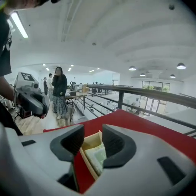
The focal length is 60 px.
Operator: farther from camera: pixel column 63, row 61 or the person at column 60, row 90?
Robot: pixel column 63, row 61
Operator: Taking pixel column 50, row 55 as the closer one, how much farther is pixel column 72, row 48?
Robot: about 0.41 metres
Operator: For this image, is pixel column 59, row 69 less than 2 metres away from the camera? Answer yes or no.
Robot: yes
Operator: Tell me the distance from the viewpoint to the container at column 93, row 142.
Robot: about 0.24 metres
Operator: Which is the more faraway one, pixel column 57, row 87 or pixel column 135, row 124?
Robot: pixel column 57, row 87
